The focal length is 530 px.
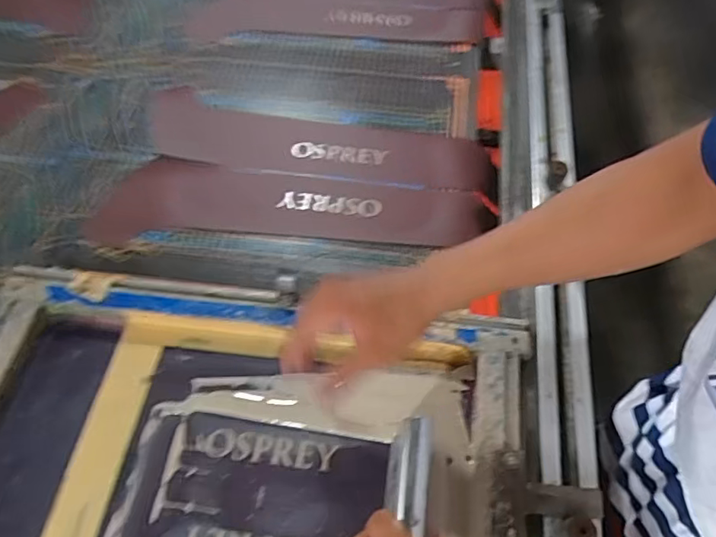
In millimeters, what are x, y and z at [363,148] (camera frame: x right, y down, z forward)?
(8, -156, 698)

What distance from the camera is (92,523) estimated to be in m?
0.48

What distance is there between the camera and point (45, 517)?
49.1cm

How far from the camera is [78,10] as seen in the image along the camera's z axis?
2.890ft

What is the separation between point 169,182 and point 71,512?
380mm

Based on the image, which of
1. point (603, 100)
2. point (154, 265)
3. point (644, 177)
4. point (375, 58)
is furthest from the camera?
point (603, 100)

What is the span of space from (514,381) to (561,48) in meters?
0.50

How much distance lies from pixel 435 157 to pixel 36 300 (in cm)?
48.0

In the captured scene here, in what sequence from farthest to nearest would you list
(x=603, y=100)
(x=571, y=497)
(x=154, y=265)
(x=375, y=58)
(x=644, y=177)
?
(x=603, y=100) > (x=375, y=58) > (x=154, y=265) > (x=571, y=497) > (x=644, y=177)

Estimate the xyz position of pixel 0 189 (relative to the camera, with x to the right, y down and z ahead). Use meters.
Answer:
(-0.438, -0.097, 0.688)

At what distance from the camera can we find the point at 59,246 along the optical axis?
64.5cm

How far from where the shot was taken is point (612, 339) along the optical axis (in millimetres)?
1250

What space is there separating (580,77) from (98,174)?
1698 mm

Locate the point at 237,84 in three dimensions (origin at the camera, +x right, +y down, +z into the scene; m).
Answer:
(-0.171, -0.263, 0.777)

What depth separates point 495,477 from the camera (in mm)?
460

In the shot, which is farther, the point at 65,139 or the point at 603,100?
the point at 603,100

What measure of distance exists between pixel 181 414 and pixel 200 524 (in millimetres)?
103

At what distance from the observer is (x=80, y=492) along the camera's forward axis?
491 mm

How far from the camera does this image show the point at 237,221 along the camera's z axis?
64.7cm

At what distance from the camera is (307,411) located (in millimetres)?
526

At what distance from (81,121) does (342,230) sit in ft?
1.32

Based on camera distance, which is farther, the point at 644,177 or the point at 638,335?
the point at 638,335
